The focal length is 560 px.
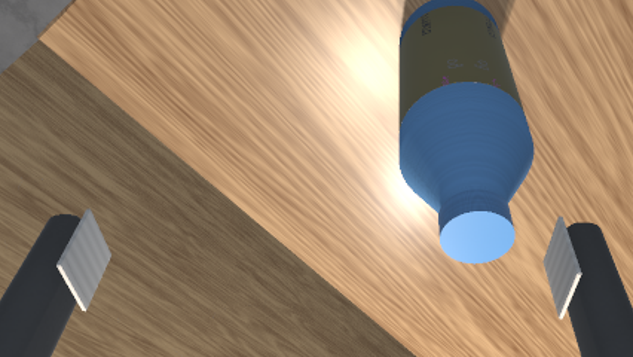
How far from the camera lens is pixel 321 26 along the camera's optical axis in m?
0.356

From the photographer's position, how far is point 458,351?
0.561 m

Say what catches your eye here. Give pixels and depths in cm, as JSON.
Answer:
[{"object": "bottle", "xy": [461, 125], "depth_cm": 23.7}]

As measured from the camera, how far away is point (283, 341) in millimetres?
879

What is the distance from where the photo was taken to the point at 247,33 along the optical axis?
14.42 inches

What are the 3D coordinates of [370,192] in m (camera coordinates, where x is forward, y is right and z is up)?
(0.439, 0.043, -0.011)

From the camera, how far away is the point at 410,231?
46.0 cm

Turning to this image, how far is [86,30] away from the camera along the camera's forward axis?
14.94 inches

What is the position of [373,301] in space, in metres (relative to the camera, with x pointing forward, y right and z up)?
(0.523, 0.054, -0.116)

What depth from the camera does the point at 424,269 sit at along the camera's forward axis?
1.603 feet

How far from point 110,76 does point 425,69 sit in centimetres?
23.0

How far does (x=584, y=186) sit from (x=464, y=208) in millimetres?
245

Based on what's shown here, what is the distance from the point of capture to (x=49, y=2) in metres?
1.066
